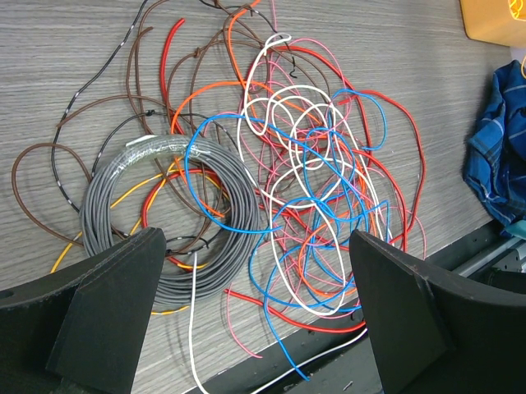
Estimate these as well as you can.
Seen from the wrist camera, the grey coil @ (174, 289) is offset from the fingertips by 5.7 cm to the left.
The along-axis distance from the fingertips to the grey coil @ (174, 289) works out to 1.1 cm.
